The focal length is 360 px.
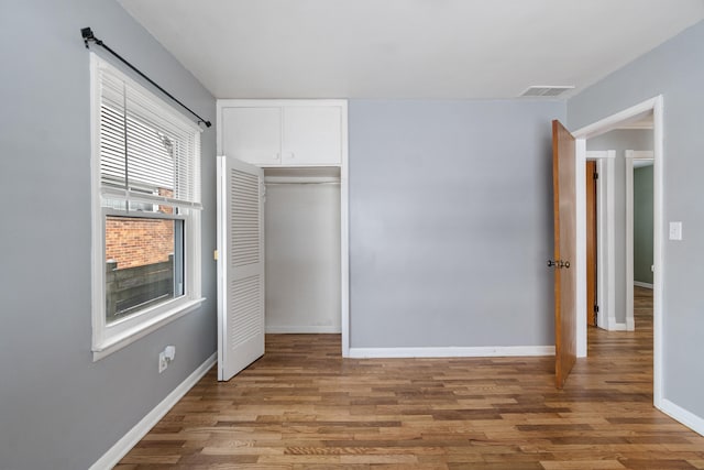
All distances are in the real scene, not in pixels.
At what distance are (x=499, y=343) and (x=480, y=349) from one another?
204 millimetres

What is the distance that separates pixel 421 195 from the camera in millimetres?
3500

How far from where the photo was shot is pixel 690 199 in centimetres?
226

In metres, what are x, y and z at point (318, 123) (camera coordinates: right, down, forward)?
(-0.32, -1.07, 3.48)

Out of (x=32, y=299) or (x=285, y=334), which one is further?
(x=285, y=334)

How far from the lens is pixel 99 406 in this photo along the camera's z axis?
1.82 meters

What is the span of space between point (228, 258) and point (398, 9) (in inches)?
85.3

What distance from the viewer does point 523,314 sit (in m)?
3.52

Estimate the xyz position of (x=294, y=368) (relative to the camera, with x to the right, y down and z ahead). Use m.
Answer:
(-0.52, 1.19, 3.24)

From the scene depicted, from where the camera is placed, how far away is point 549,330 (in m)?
3.53

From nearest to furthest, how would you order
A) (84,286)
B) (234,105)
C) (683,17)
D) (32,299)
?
1. (32,299)
2. (84,286)
3. (683,17)
4. (234,105)

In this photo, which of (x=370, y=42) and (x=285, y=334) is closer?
(x=370, y=42)

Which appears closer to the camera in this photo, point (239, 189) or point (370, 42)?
point (370, 42)

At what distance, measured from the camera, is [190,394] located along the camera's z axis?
108 inches

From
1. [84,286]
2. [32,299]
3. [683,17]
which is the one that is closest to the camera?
[32,299]

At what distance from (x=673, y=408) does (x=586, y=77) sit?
252cm

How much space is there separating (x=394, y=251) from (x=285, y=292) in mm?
1614

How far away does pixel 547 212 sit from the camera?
11.5 feet

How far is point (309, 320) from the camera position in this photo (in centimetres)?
441

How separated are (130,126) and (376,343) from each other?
2.69 metres

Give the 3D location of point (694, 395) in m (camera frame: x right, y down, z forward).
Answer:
(2.11, 0.99, 2.23)

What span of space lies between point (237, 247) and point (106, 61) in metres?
1.62

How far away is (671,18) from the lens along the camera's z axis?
84.7 inches
